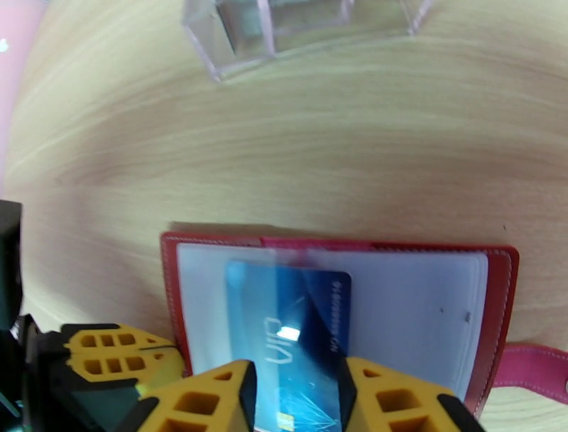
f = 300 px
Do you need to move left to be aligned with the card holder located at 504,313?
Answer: No
